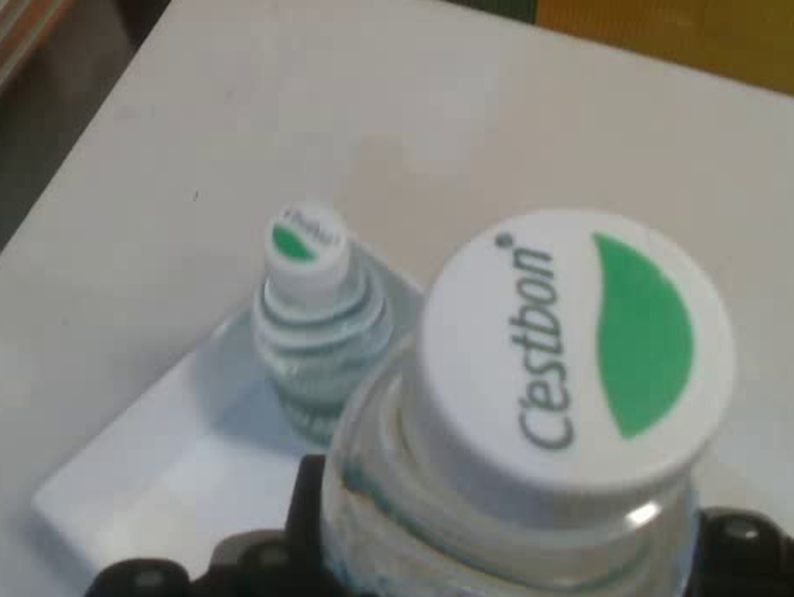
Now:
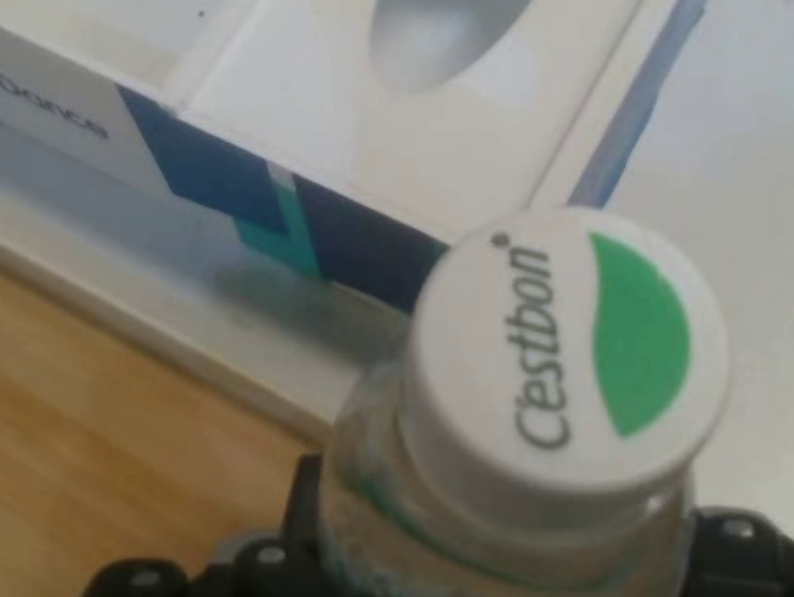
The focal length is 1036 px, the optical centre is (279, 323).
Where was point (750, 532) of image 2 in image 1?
on the gripper
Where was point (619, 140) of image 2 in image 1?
out of view
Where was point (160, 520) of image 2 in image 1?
out of view
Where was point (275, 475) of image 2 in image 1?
out of view
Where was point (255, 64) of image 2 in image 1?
out of view
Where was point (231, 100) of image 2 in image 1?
out of view
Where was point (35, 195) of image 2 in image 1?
out of view
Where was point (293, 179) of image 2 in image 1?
out of view
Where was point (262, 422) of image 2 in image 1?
out of view
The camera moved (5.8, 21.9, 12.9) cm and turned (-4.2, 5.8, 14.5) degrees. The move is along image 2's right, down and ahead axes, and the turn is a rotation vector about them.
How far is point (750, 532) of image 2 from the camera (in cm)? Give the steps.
In image 1: it moves with the camera, so can't triangulate
Estimated depth ~ 13.8 cm
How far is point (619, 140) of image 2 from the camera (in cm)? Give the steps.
In image 1: out of view, so can't triangulate
Estimated depth ~ 29.6 cm
